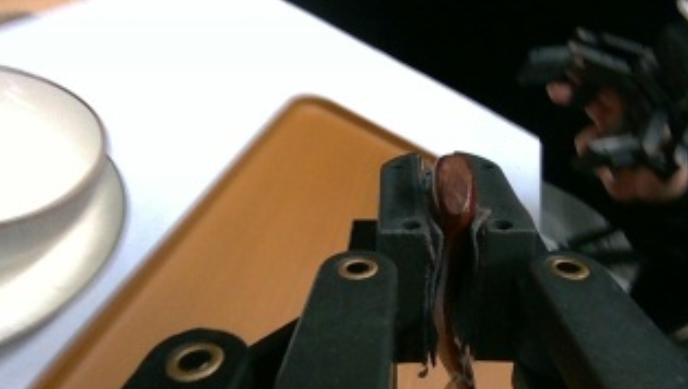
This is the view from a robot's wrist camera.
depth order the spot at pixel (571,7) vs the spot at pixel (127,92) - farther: spot at pixel (571,7)
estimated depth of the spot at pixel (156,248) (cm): 30.1
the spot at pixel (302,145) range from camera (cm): 42.9
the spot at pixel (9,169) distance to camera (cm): 27.5
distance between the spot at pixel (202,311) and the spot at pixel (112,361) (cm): 5.2
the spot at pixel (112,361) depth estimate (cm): 25.9
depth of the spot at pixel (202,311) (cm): 29.3
